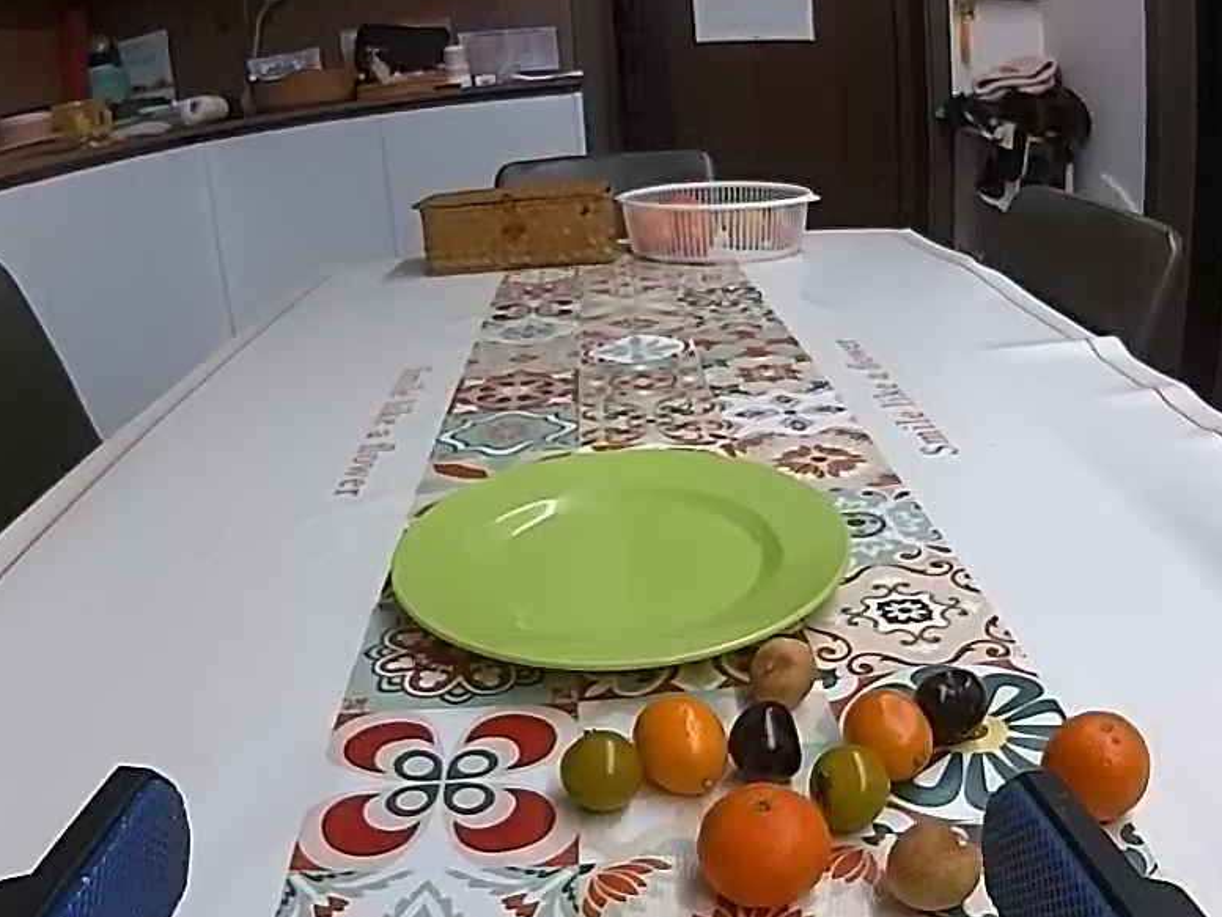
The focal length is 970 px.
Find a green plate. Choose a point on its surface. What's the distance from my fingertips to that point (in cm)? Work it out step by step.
Where the fingertips would meet: at (583, 752), depth ≈ 13.1 cm
Green plate: at (636, 557), depth ≈ 48.1 cm
Forward = object depth - fingertip depth = 48.1 - 13.1 = 35.0 cm
Right of the fingertips ≈ 2.6 cm
Down from the fingertips ≈ -0.6 cm
Straight-line distance = √(forward² + right² + down²) = √(35.0² + 2.6² + (-0.6)²) = 35.1 cm
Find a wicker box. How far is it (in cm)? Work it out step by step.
Location: (548, 224)
Opposite edges: (424, 234), (617, 220)
Span in the image = √((617 - 424)² + (234 - 220)²) = 194 px
Physical span ≈ 25.2 cm
Depth = focal length · physical span / span in the image = 970 · 25.2 / 194 = 126.0 cm
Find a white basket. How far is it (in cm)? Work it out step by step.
Location: (678, 224)
Opposite edges: (624, 226), (805, 217)
Span in the image = √((805 - 624)² + (226 - 217)²) = 181 px
Physical span ≈ 23.5 cm
Depth = focal length · physical span / span in the image = 970 · 23.5 / 181 = 125.9 cm
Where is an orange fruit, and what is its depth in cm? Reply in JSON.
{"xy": [766, 842], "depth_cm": 26.7}
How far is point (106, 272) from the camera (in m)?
1.57
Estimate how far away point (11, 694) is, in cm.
40.7
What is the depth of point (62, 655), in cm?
43.7
